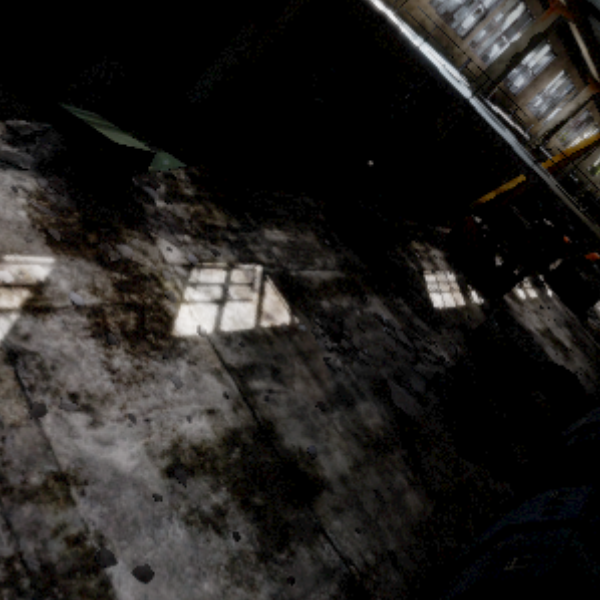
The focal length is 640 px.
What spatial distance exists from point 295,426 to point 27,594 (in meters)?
4.05

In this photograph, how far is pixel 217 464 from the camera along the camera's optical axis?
7203mm

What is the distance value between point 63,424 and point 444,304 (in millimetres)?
11982

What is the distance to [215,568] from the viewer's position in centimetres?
634

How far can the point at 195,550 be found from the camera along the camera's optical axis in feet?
20.7

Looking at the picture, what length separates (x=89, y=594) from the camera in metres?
5.38

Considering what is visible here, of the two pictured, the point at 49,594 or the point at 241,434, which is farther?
the point at 241,434

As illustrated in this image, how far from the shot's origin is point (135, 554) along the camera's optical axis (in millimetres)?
5861

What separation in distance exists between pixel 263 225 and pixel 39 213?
191 inches

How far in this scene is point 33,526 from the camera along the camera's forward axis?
540cm

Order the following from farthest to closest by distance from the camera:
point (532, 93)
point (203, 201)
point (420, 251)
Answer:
point (532, 93) → point (420, 251) → point (203, 201)

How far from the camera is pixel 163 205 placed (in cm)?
993

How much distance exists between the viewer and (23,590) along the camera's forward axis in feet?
16.6

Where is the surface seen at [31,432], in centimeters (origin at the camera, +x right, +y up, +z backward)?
(-228, -108, -590)

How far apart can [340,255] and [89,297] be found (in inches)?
278

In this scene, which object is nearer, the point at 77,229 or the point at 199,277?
the point at 77,229

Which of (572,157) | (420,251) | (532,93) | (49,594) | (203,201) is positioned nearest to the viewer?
(49,594)

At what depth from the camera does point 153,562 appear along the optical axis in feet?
19.5

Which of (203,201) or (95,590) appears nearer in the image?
(95,590)

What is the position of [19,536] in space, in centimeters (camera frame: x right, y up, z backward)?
(-208, -173, -528)

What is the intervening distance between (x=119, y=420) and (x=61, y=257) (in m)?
2.13

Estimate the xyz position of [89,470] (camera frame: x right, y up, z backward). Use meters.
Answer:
(-1.83, -1.45, -6.07)

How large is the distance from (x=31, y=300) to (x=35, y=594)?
288 cm
